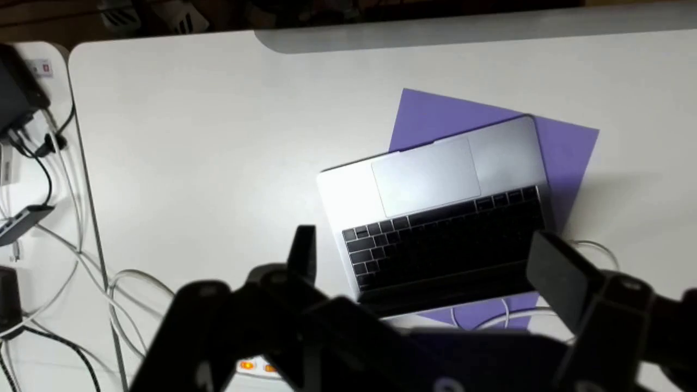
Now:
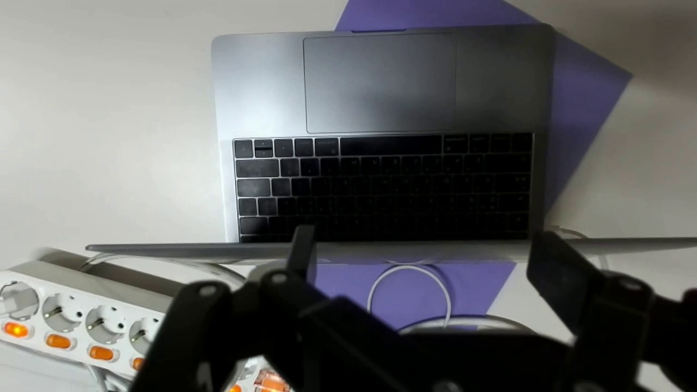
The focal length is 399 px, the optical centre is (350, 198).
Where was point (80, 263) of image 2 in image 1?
hidden
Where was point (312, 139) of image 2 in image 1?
[390, 220]
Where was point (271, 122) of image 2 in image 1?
[362, 215]
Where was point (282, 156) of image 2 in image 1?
[374, 234]
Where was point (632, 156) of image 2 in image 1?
[614, 182]
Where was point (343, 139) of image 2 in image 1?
[410, 216]
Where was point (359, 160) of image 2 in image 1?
[423, 227]
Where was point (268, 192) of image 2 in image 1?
[370, 257]
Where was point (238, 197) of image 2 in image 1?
[353, 264]
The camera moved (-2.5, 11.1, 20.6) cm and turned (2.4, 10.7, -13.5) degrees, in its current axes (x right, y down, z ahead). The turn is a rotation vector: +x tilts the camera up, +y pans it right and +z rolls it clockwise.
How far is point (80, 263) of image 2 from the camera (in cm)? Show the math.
Match in image 1: hidden, so can't triangulate
Depth ≈ 41.2 cm
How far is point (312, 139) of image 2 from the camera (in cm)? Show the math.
Match in image 1: (390, 220)
Lens distortion: small
With the camera's turn undone = (390, 220) rotated by (-2.4, -10.7, 13.5) degrees = (308, 237)
Shift in y = 237 − 139 = 98 px
Pixels from centre = 237 − 198 = 39 px
Depth = (focal length × move down − pixels from centre × move ahead) / shift = (399 × 11.1 − 39 × 20.6) / 98 = (4428.9 − 803.4) / 98 = 3625.5 / 98 = 37.0 cm
